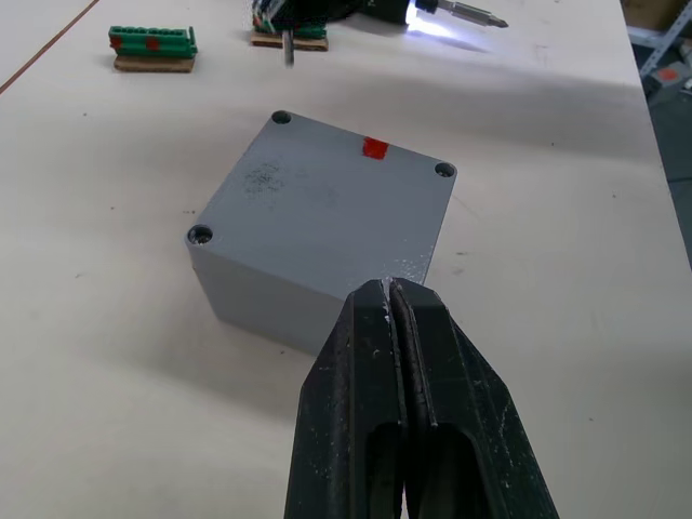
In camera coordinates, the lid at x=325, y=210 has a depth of 14.0 cm.
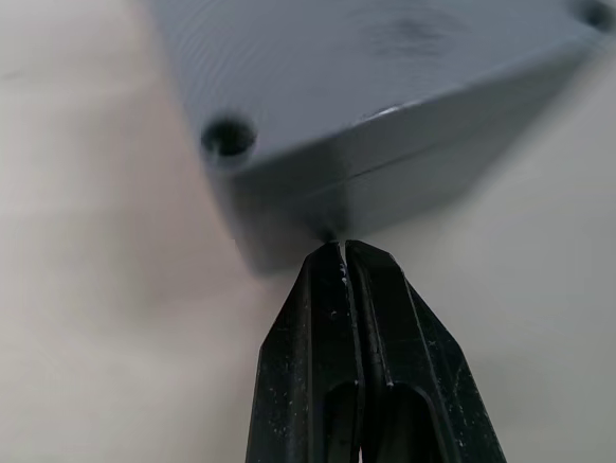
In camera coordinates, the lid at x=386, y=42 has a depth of 5.9 cm.
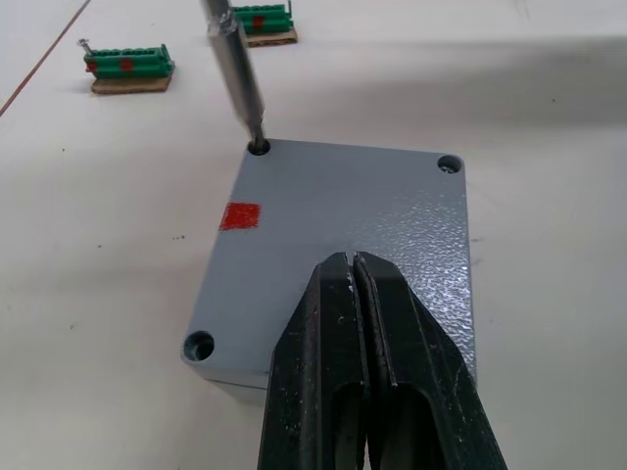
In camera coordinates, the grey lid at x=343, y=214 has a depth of 11.4 cm.
